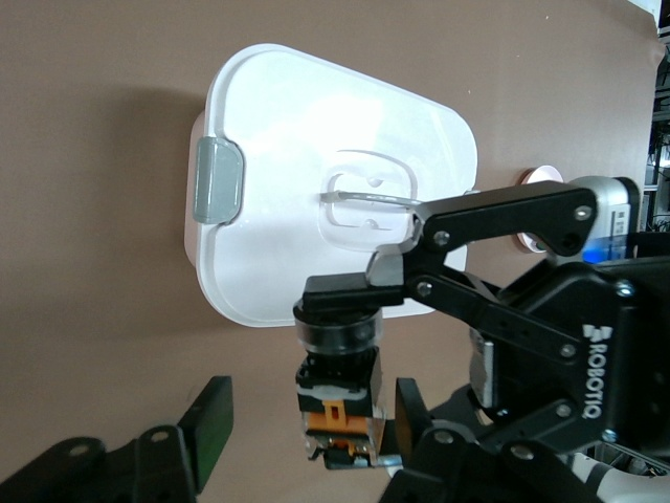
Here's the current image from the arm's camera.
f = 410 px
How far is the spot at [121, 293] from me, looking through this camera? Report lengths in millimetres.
About 417 mm from the camera.
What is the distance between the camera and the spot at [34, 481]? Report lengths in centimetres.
9.3 cm from the camera.
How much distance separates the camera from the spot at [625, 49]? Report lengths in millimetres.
The depth is 1017 mm.
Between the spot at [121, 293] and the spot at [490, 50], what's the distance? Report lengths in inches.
27.5 in
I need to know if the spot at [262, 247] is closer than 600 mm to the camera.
Yes
